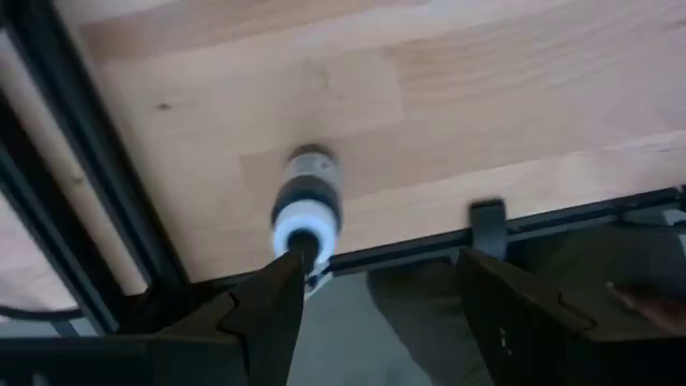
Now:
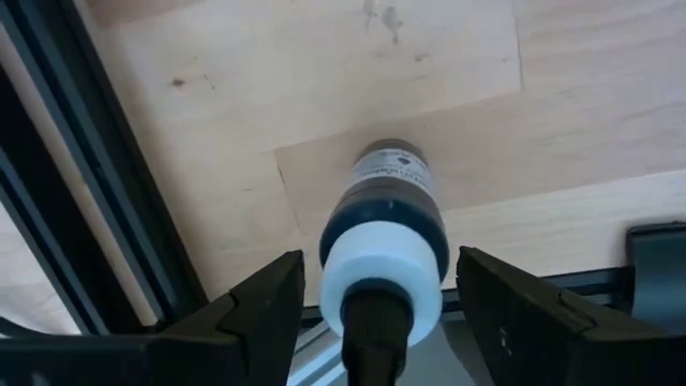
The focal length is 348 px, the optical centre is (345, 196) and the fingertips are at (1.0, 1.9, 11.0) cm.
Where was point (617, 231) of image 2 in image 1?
[464, 206]
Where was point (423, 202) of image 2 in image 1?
[337, 195]
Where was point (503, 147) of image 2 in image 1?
[392, 154]
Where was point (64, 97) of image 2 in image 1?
[74, 115]
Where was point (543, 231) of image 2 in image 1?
[419, 208]
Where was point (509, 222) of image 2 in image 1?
[396, 203]
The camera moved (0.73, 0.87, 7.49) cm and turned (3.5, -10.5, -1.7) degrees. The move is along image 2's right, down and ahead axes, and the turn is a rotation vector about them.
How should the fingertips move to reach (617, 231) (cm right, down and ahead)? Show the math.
Match in image 1: (464, 206)
Lens distortion: small
With the camera's turn undone = (464, 206) rotated by (-3.5, 10.5, 1.7) degrees = (541, 234)
Disparity in x = 541 − 617 = -76 px
Pixels from centre = 541 − 345 = 196 px
Depth = (focal length × move right − pixels from centre × move ahead) ÷ disparity = (348 × 0.73 − 196 × 7.49) ÷ (-76) = (254.04 − 1468.04) ÷ (-76) = -1214 ÷ (-76) = 16.0 cm
Right of the camera ≈ 12.7 cm
Down from the camera ≈ 1.6 cm
Offset = (right, down, depth) − fingertips = (12.7, 1.6, 16.0) − (1.0, 1.9, 11.0) = (11.7, -0.3, 5.0) cm
If I closed now, would that point be between the fingertips? no
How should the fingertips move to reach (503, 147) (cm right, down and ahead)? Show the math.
Match in image 1: (392, 154)
Lens distortion: small
With the camera's turn undone = (392, 154) rotated by (-3.5, 10.5, 1.7) degrees = (460, 177)
Disparity in x = 460 − 503 = -43 px
Pixels from centre = 460 − 345 = 115 px
Depth = (focal length × move right − pixels from centre × move ahead) ÷ disparity = (348 × 0.73 − 115 × 7.49) ÷ (-43) = (254.04 − 861.35) ÷ (-43) = -607.31 ÷ (-43) = 14.1 cm
Right of the camera = (x − centre x) × depth ÷ focal length = (503 − 345) × 14.1 ÷ 348 = 6.4 cm
Down from the camera = (y − centre y) × depth ÷ focal length = (147 − 196) × 14.1 ÷ 348 = -2.0 cm
Offset = (right, down, depth) − fingertips = (6.4, -2.0, 14.1) − (1.0, 1.9, 11.0) = (5.4, -3.9, 3.1) cm
If I closed now, would that point be between the fingertips? no
